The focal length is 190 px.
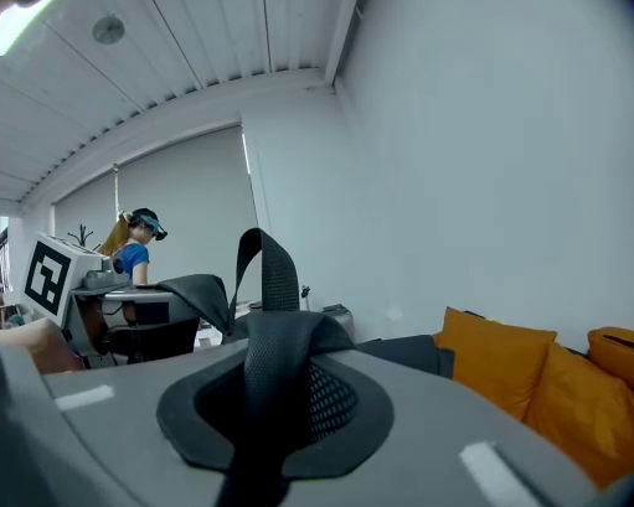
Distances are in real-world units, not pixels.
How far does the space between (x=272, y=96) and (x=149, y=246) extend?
2.182 m

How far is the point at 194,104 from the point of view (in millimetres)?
1377

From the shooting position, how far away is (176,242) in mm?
1666

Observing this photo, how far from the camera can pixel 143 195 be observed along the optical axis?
5.189 feet

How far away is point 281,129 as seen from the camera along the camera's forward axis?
1.646 meters

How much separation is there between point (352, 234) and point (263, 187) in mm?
945

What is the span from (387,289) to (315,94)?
2168 millimetres

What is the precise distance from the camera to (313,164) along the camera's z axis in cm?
169.7

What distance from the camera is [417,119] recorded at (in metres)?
0.957

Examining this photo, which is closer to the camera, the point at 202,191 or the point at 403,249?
the point at 403,249

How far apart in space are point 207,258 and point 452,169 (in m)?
2.090

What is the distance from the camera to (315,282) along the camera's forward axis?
5.660 feet

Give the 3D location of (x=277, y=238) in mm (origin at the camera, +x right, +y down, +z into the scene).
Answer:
(-359, -137, 1669)

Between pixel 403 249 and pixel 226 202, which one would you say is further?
pixel 226 202

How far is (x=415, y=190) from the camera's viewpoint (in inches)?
46.78

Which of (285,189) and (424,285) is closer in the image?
(424,285)

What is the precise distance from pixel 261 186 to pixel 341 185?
0.762 m

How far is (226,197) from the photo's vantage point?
1.730 m

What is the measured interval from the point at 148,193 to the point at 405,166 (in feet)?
8.507

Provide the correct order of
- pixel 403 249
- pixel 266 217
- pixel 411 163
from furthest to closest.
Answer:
1. pixel 266 217
2. pixel 403 249
3. pixel 411 163

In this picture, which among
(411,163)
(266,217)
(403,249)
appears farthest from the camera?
(266,217)

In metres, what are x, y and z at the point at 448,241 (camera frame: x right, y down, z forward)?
(0.765, -0.070, 1.003)

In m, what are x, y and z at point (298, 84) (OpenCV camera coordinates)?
(-0.131, -1.795, 1.588)
